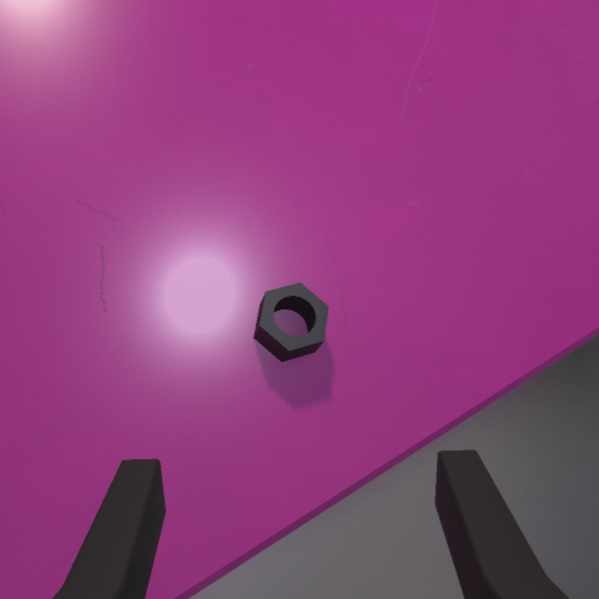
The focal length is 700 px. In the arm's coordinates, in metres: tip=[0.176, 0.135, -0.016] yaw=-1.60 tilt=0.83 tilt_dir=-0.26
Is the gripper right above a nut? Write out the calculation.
Nut: at (300, 306)
Spot straight below the gripper: (236, 528)
Gap right in the picture: about 0.018 m
Gap up in the picture: about 0.064 m
Picture right, in the arm's axes = (cos(yaw), sin(yaw)) = (cos(-1.60), sin(-1.60)) = (-0.029, -1.000)
Picture up, in the arm's axes = (-sin(yaw), cos(yaw)) = (1.000, -0.029)
Move = gap right * picture right + gap up * picture up = 0.018 * (-0.029, -1.000) + 0.064 * (1.000, -0.029) = (0.063, -0.020) m
Target = tip + move = (0.176, 0.135) + (0.063, -0.020) = (0.239, 0.115) m
Length of the move = sqrt(0.063^2 + (-0.020)^2) = 0.066 m
Lined up (within 0.02 m)? 0.066 >= 0.02, so no
